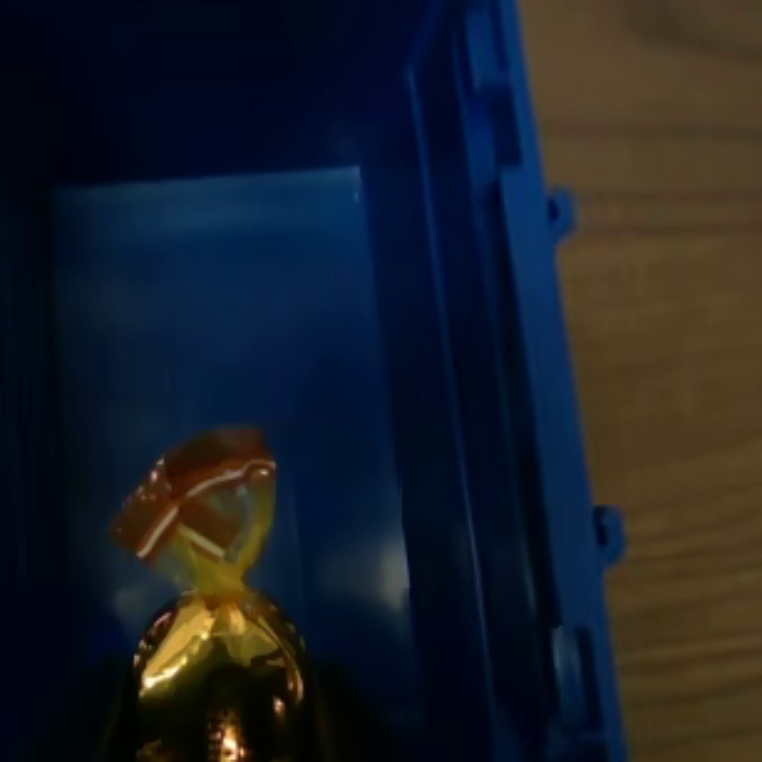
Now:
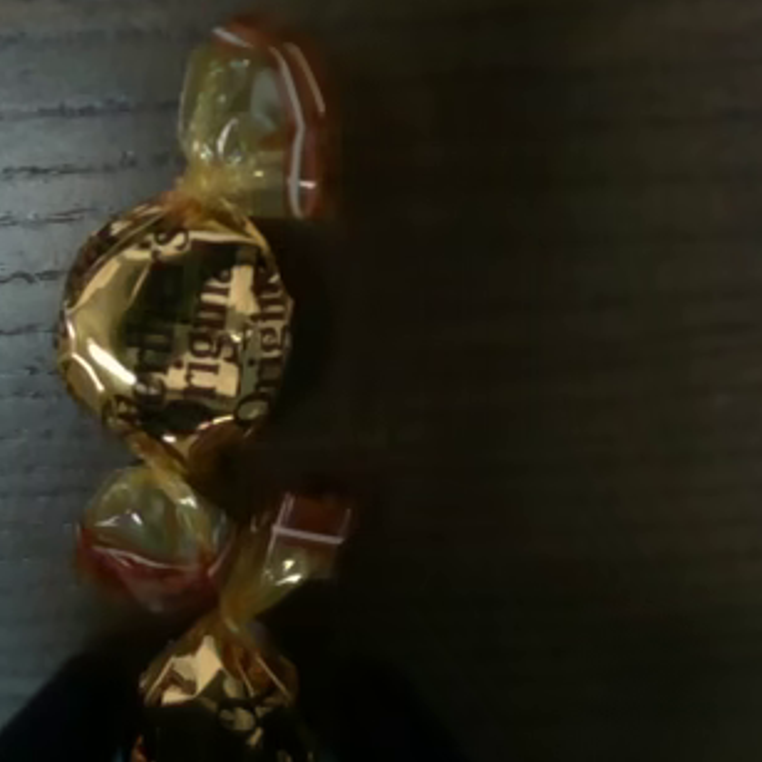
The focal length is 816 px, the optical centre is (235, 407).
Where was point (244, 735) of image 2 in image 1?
moved
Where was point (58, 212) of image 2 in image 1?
out of view
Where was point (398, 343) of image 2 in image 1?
out of view
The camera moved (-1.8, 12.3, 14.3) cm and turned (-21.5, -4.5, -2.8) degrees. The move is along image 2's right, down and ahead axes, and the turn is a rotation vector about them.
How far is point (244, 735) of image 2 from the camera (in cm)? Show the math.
Match in image 1: it moved, so can't triangulate
Depth ≈ 8.0 cm
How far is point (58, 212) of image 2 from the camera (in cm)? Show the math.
Match in image 1: out of view, so can't triangulate
Depth ≈ 8.5 cm
